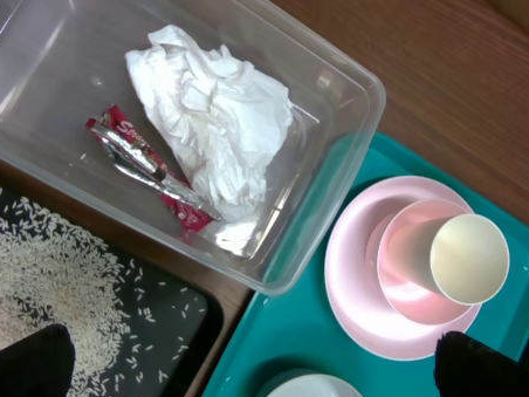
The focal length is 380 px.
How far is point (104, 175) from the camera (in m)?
0.341
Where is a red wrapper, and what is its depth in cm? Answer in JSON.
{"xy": [193, 218], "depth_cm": 34.3}
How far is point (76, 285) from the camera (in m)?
0.338
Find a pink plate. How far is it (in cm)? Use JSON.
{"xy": [397, 339], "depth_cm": 39.5}
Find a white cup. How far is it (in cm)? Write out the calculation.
Pixel: (448, 255)
Edge pixels: (448, 218), (448, 296)
Size in pixels = 296 − 218 = 78 px
True size ≈ 6.5 cm
Depth = focal length × true size / size in pixels = 380 × 6.5 / 78 = 31.7 cm
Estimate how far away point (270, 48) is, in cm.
32.6
